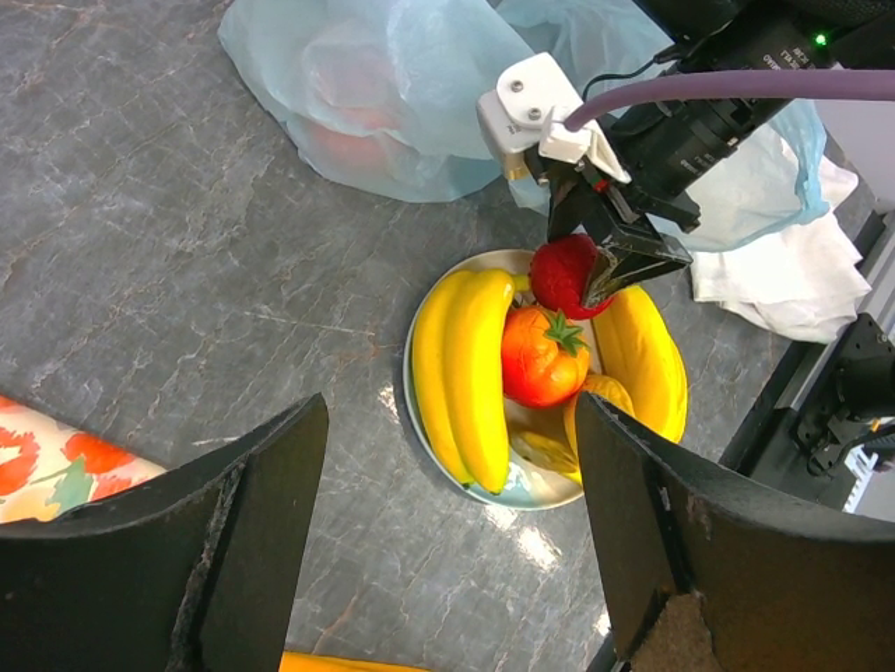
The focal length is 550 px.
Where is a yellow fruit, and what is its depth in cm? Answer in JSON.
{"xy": [427, 346], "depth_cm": 38.6}
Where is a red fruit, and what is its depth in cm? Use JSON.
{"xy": [564, 262], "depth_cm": 40.1}
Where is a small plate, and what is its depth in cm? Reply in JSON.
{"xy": [533, 489], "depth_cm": 42.5}
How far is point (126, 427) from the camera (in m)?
0.34
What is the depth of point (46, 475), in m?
0.30
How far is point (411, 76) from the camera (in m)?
0.32
